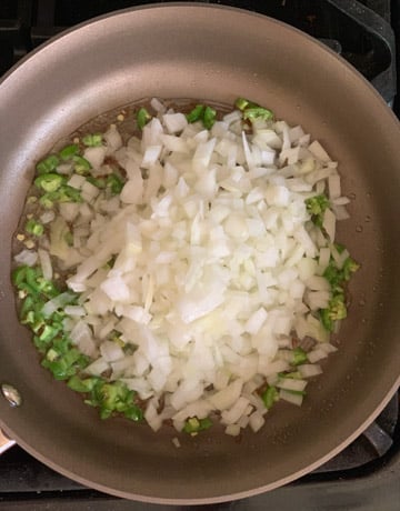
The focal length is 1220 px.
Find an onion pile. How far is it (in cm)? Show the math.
Pixel: (200, 266)
Opposite edges: (180, 429), (207, 129)
Apparent span = √((207 − 180)² + (429 − 129)²) = 301 px
True span ≈ 17.5 cm
Distance = focal length × true span / apparent span = 1220 × 17.5 / 301 = 70.9 cm
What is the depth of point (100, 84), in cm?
74.6
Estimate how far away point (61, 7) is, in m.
0.76
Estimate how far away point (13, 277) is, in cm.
72.4
